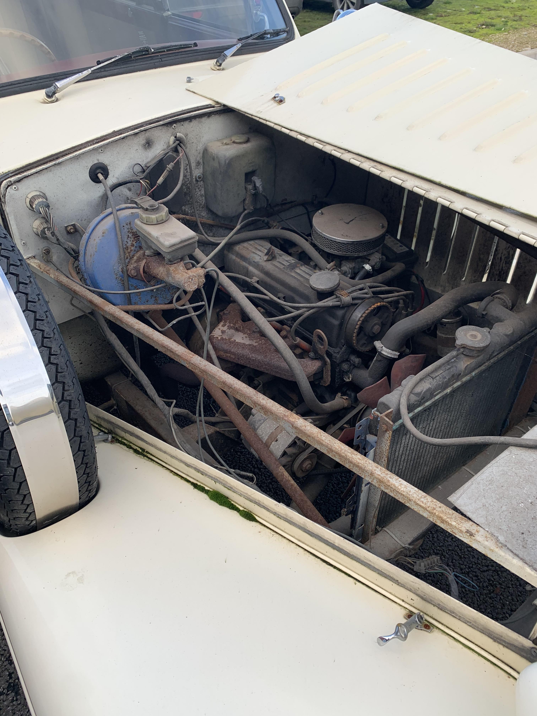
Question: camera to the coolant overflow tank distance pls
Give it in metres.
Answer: The distance from the camera to the coolant overflow tank is 2.1 m.

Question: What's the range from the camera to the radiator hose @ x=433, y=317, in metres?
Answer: Looking through the camera, the radiator hose @ x=433, y=317 is about 1.8 m away.

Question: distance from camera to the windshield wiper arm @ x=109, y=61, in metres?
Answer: Judging by eye, the windshield wiper arm @ x=109, y=61 is 2.1 m from the camera.

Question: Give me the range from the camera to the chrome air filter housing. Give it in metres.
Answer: The z-distance from the camera to the chrome air filter housing is 2.0 m.

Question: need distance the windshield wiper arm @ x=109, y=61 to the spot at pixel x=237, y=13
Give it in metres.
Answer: The 3D distance between the windshield wiper arm @ x=109, y=61 and the spot at pixel x=237, y=13 comes to 0.5 m.

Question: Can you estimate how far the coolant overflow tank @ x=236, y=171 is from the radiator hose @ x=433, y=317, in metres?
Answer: A string stretched from the radiator hose @ x=433, y=317 to the coolant overflow tank @ x=236, y=171 would measure 0.7 m.

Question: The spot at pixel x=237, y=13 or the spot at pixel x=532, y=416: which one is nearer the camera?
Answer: For the spot at pixel x=237, y=13 versus the spot at pixel x=532, y=416, closer to the camera is the spot at pixel x=532, y=416.

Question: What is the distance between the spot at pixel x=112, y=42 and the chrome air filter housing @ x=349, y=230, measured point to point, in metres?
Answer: Between the spot at pixel x=112, y=42 and the chrome air filter housing @ x=349, y=230, the distance is 0.9 m.

